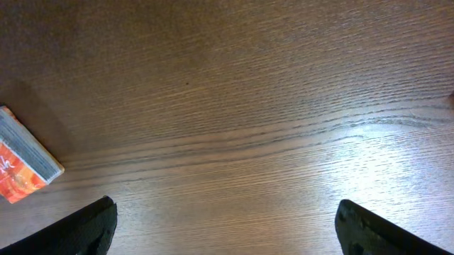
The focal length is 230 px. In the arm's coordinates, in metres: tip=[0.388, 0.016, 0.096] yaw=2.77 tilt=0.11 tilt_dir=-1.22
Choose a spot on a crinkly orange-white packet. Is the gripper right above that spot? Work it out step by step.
Crinkly orange-white packet: pixel (30, 168)
Where the gripper would land: (234, 126)
Offset right in the picture ≈ -0.169 m
Offset up in the picture ≈ -0.034 m
Picture right, in the arm's axes = (cos(yaw), sin(yaw)) = (cos(2.77), sin(2.77)) = (-0.932, 0.363)
Picture up, in the arm's axes = (-sin(yaw), cos(yaw)) = (-0.363, -0.932)
Move = offset right × picture right + offset up × picture up = -0.169 × (-0.932, 0.363) + (-0.034) × (-0.363, -0.932) = (0.170, -0.030) m
New position = tip + move = (0.388, 0.016) + (0.170, -0.030) = (0.558, -0.014) m
Length of the move = √(0.170² + (-0.030)²) = 0.173 m
Lined up (within 0.02 m)? 0.173 ≥ 0.02, so no
